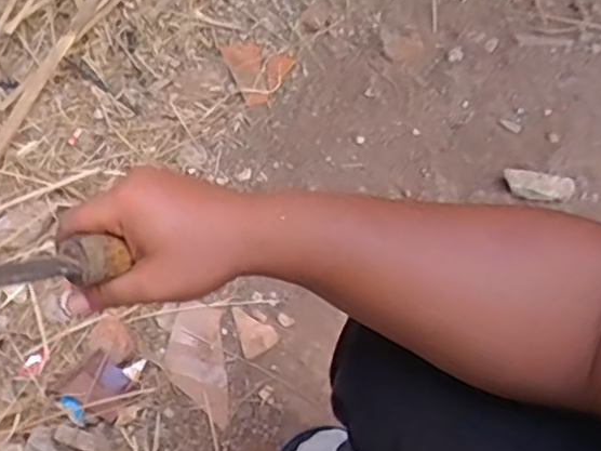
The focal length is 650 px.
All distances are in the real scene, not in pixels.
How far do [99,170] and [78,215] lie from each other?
68.1 centimetres

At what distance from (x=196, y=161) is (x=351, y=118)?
0.287 metres

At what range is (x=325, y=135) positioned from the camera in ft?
3.724

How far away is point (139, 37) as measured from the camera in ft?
3.875

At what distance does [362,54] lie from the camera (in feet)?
4.078

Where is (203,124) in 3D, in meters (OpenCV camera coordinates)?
(-0.172, -0.177, 1.133)

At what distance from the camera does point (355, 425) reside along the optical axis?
452 mm

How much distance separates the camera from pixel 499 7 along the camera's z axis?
1.332 m

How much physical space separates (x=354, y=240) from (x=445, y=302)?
0.216 feet

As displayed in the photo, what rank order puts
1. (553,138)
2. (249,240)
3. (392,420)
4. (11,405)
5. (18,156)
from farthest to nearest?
(553,138) → (18,156) → (11,405) → (392,420) → (249,240)

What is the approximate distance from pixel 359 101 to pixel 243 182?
26.6 centimetres

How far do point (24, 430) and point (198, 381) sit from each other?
0.238 meters

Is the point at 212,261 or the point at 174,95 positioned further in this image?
the point at 174,95

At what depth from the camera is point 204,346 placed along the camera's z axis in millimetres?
897

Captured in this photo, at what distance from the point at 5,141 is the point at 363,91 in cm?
62.6

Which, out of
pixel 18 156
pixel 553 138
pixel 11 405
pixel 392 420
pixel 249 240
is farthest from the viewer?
pixel 553 138

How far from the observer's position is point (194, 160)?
1.069m

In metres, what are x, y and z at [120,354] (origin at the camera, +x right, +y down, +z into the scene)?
(-0.250, 0.178, 0.872)

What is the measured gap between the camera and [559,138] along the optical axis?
1130 mm

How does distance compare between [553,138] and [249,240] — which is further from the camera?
[553,138]

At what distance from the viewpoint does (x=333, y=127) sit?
114.4cm

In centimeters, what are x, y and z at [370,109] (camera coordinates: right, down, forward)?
(11.9, -20.3, 116.4)

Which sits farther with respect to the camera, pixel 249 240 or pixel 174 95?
pixel 174 95
